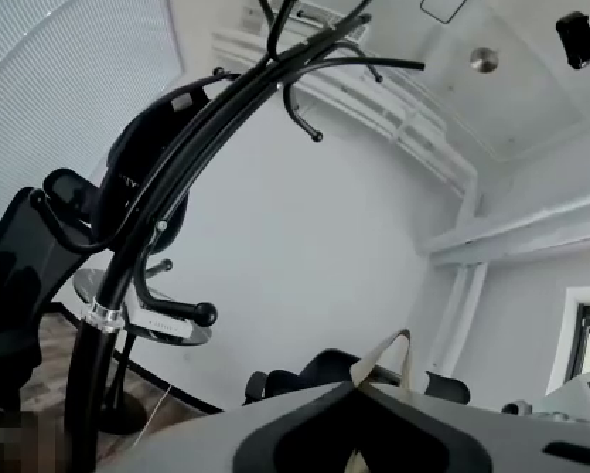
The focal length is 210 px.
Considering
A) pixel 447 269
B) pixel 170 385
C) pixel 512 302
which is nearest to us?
pixel 512 302

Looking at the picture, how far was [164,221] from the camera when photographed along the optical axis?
0.236m

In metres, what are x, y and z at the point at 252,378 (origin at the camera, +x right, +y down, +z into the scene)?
(-0.250, 0.702, 0.957)

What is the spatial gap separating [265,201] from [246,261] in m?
0.503

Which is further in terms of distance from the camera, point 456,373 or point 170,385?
point 170,385

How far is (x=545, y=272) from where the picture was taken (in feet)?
2.558

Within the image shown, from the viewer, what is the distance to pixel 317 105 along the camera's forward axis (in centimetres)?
213.3

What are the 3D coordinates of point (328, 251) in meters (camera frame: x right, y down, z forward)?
(0.270, 0.117, 1.717)

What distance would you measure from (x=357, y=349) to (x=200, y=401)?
1361 millimetres

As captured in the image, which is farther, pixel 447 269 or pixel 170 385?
pixel 447 269

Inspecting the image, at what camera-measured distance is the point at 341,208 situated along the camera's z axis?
1.823 meters

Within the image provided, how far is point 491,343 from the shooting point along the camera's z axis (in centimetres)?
89.7

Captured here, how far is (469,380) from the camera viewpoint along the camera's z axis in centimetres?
88.5

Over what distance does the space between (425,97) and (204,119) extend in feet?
6.962

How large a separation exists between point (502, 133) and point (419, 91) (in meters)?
0.914

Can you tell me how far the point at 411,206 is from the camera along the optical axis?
6.142 ft

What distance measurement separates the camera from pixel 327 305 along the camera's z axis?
1.605 meters

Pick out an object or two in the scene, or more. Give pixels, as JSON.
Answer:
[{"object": "hooks", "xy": [309, 47]}, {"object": "umbrella", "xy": [126, 201]}]
